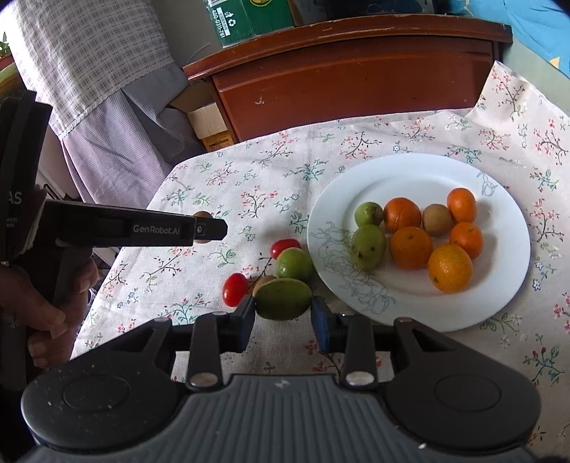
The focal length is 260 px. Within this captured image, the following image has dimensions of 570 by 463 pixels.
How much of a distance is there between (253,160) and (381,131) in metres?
0.19

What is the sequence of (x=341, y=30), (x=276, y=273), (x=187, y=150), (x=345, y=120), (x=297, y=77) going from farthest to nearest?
(x=187, y=150) → (x=345, y=120) → (x=297, y=77) → (x=341, y=30) → (x=276, y=273)

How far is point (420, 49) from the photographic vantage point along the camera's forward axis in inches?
10.01

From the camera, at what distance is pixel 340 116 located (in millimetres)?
368

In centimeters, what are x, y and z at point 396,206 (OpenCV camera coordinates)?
(9.5, -2.8, 20.2)

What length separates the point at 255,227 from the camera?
28.2cm

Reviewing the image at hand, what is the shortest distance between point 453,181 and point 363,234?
134 mm

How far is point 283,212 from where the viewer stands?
28.2cm

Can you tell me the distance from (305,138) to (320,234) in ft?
0.66

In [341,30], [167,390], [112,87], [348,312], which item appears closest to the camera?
[167,390]

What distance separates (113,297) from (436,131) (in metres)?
0.48

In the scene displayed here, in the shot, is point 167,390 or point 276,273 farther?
point 276,273

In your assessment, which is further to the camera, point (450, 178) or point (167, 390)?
point (450, 178)

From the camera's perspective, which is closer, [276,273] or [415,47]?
[276,273]

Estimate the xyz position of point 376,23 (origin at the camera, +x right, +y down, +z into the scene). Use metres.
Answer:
(0.119, -0.272, 0.234)

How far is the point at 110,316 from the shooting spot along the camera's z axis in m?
0.25

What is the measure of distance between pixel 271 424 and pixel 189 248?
27.4cm

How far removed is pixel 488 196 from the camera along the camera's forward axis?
7.77 inches

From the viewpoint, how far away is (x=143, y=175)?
0.56m

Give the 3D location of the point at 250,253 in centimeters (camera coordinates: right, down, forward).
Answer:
(-3.0, 1.4, 25.9)

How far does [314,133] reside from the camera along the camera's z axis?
0.37 meters

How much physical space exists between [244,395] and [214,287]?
20.1cm

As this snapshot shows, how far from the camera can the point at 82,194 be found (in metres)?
0.58
